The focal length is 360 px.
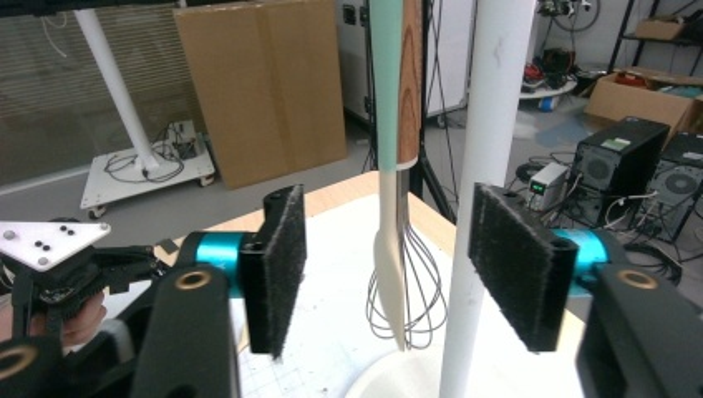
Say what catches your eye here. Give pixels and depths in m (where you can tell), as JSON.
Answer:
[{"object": "whisk", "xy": [420, 291]}, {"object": "spatula", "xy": [390, 249]}, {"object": "pole", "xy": [488, 166], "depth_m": 0.156}]

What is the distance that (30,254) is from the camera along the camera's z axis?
0.293 meters

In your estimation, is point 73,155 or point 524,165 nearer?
point 524,165

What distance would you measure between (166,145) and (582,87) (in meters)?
3.023

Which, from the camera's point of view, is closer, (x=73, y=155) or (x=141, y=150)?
(x=141, y=150)

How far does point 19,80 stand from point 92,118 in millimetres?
362

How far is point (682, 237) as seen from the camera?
4.731 ft

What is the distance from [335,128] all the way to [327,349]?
1777 millimetres

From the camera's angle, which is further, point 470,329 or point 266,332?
point 470,329

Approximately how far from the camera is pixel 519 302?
79 millimetres

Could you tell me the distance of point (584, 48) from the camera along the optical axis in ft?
9.143

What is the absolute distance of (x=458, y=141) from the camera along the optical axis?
2.344 m

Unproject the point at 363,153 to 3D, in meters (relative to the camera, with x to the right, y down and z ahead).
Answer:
(0.079, -0.286, 2.249)

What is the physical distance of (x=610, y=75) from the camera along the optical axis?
2282mm

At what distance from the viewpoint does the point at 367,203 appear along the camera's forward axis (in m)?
0.671

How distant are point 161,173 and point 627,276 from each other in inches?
89.58

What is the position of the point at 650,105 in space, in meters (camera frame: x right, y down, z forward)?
(1.670, -0.524, 1.989)

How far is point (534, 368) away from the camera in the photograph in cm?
38.5
